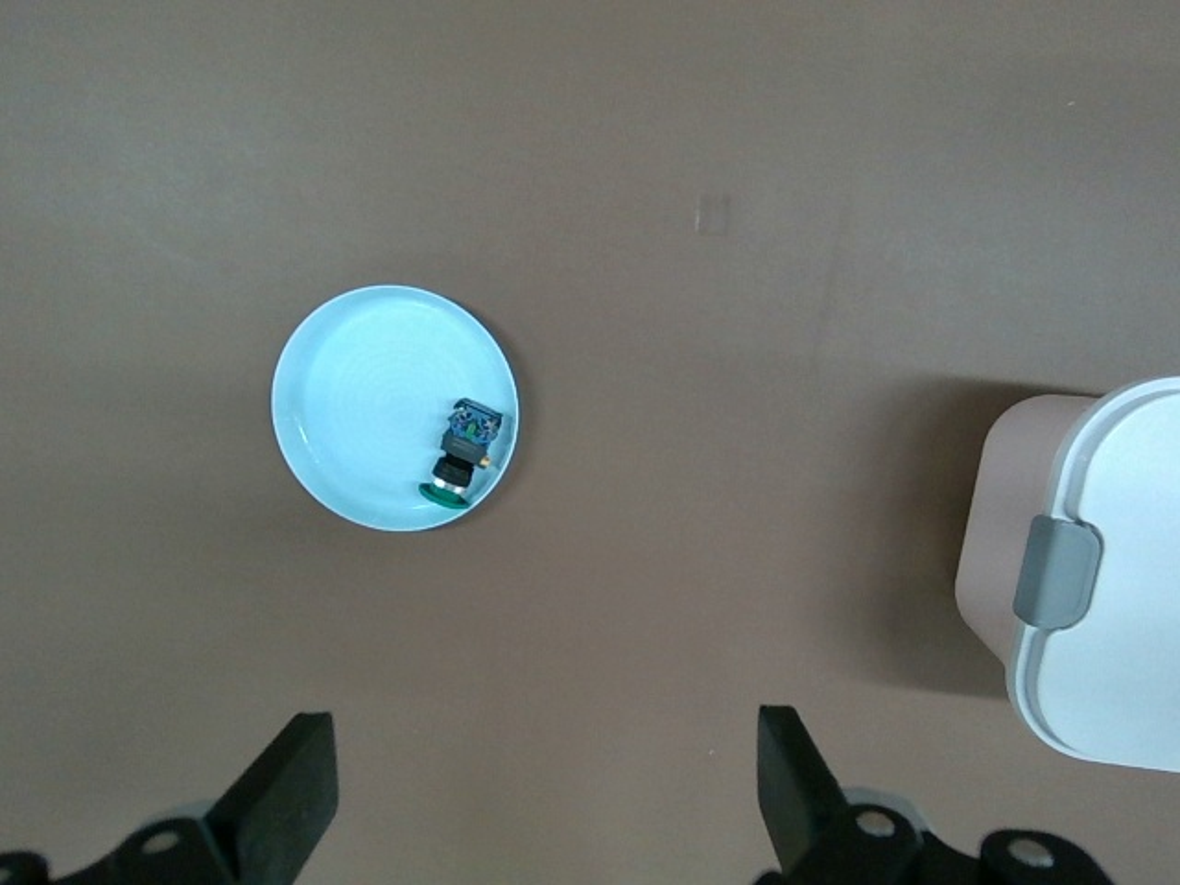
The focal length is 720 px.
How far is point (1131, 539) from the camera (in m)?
0.400
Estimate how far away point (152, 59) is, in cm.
50.5
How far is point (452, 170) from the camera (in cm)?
51.6
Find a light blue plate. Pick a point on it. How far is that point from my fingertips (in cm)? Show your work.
Where the fingertips would meet: at (551, 720), depth ≈ 16.4 cm
Light blue plate: at (375, 369), depth ≈ 54.1 cm
Ahead = object depth − fingertip depth = 54.1 − 16.4 = 37.7 cm
Right of the fingertips ≈ -15.7 cm
Down from the fingertips ≈ -12.3 cm
Straight-line distance = √(ahead² + right² + down²) = √(37.7² + (-15.7)² + (-12.3)²) = 42.7 cm
